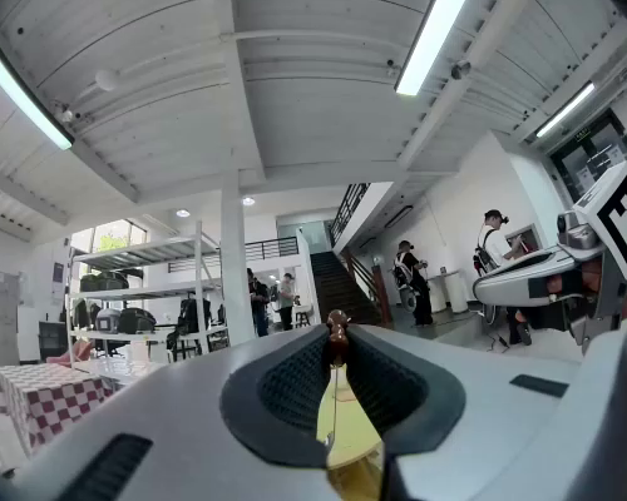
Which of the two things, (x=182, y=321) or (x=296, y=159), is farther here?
(x=296, y=159)

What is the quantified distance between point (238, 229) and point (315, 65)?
175.3cm

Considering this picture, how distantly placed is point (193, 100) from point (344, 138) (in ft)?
5.27

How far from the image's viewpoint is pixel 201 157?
6.223 ft

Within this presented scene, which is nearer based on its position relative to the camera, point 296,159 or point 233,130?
point 233,130

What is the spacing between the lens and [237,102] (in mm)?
1231

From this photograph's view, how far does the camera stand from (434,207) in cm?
335.1

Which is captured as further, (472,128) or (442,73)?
(472,128)

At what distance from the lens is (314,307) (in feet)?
12.30

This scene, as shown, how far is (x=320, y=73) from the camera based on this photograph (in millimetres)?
1177

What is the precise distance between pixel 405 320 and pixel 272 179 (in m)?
3.50

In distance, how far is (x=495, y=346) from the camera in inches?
60.34

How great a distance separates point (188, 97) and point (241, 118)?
1.670ft

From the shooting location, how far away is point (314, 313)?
376.8 centimetres

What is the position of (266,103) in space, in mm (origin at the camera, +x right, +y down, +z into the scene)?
(-461, -1311, 1411)

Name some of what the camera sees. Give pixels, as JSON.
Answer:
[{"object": "spoon", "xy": [336, 322]}]

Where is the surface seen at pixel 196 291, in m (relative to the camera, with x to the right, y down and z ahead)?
(-0.959, 0.341, 1.443)

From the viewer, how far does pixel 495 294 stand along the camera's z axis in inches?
5.29
